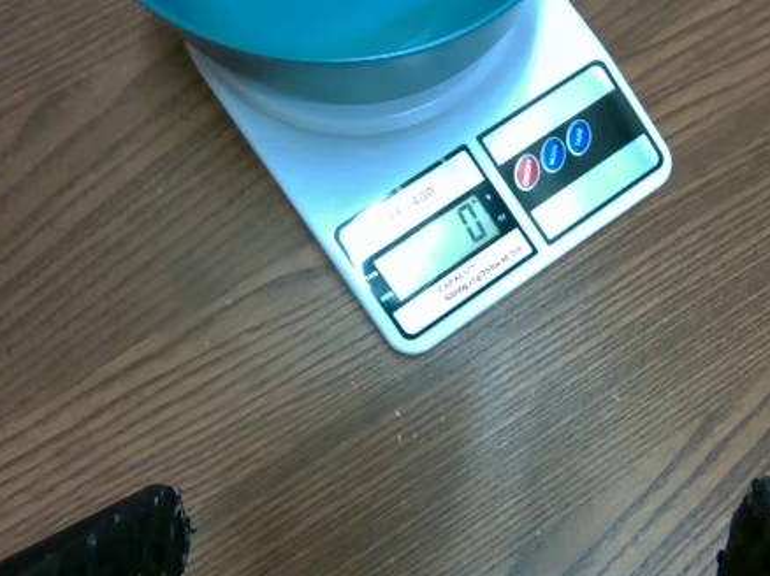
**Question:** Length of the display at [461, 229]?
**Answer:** Around 5.1 cm

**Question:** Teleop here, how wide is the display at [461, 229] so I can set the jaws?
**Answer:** Around 1.9 cm

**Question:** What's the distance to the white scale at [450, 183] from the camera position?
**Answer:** Around 23.9 cm

